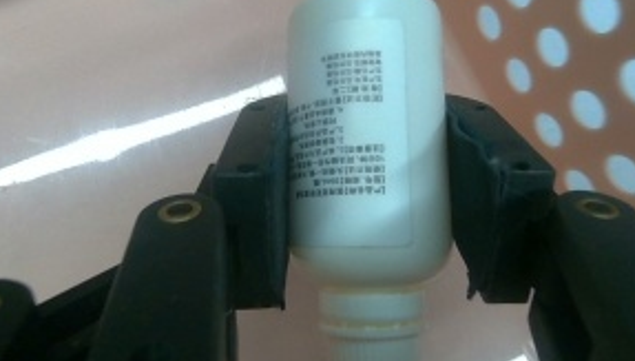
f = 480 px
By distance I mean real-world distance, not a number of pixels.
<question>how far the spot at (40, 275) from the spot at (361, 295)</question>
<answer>Approx. 9 centimetres.</answer>
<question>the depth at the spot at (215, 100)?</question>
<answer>Approx. 13 centimetres.</answer>
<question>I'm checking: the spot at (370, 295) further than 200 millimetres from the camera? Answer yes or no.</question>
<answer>No.</answer>
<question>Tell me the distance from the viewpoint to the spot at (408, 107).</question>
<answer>Approx. 9 centimetres.</answer>
